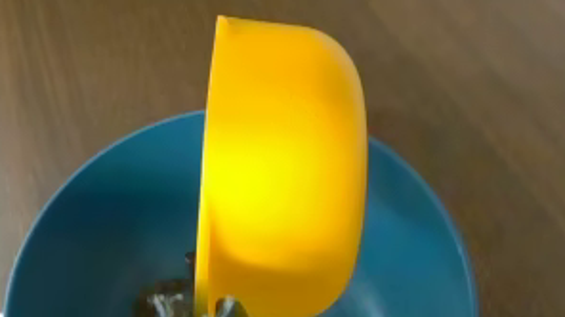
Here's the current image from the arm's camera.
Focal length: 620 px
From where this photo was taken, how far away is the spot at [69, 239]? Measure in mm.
roughly 260 millimetres
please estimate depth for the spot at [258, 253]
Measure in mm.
roughly 110 millimetres
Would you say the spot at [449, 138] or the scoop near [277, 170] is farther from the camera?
the spot at [449, 138]
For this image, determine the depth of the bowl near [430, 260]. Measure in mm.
roughly 250 millimetres
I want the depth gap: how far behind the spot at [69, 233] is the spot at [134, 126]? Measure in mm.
roughly 151 millimetres
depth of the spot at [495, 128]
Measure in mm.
roughly 407 millimetres
